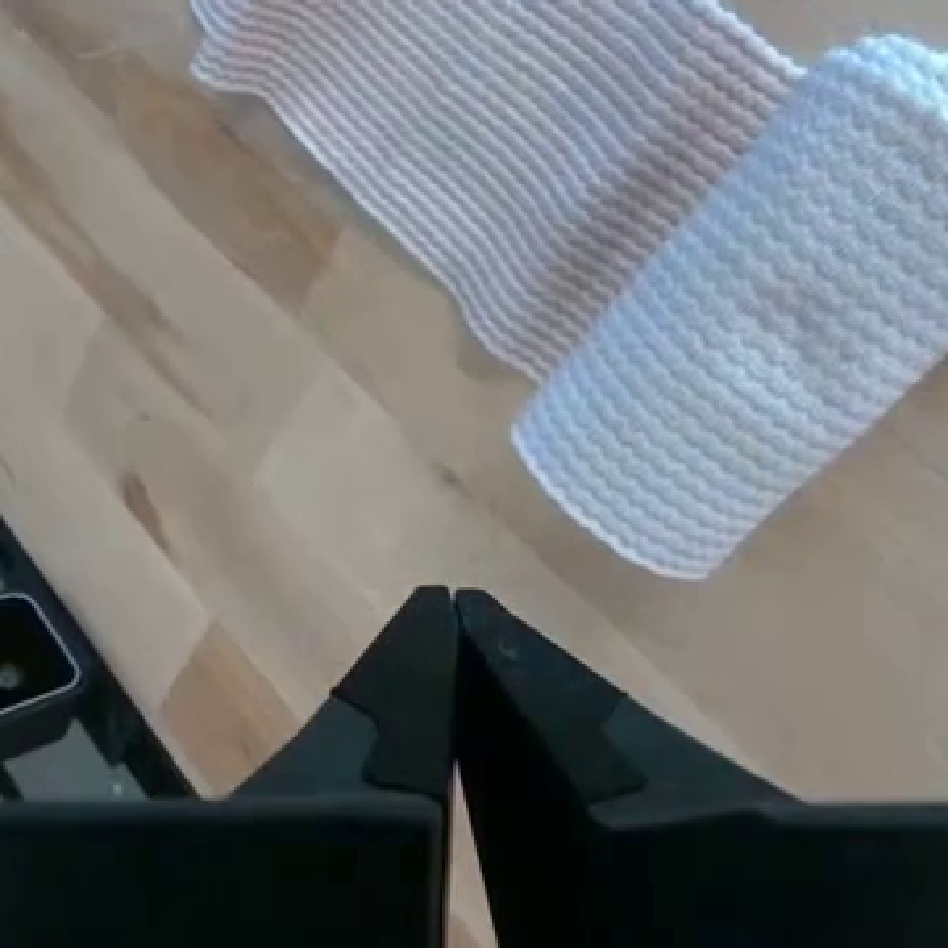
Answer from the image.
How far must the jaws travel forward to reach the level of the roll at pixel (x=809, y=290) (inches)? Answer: About 1.0 in
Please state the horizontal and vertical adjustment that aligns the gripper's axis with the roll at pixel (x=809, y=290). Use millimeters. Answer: Right: 51 mm and up: 39 mm
